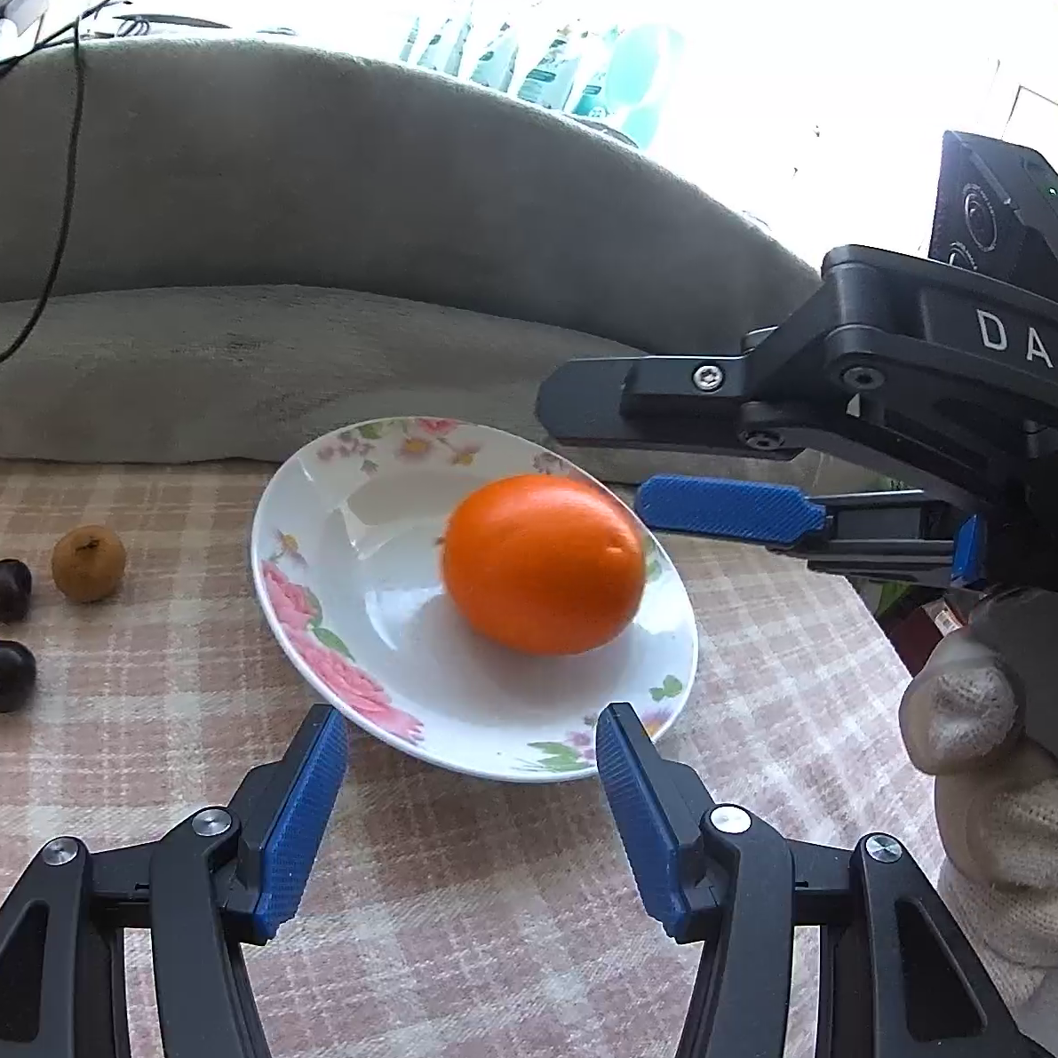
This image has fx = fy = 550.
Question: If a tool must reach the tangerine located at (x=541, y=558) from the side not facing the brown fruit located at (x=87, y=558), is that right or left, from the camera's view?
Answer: Right

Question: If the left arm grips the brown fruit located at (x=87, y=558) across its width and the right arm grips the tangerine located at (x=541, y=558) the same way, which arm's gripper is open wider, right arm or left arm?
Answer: Right arm

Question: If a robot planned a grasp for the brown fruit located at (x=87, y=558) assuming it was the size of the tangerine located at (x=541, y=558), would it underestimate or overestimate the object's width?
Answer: Overestimate

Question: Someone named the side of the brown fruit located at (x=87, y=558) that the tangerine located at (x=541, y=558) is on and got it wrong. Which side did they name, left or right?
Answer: Left

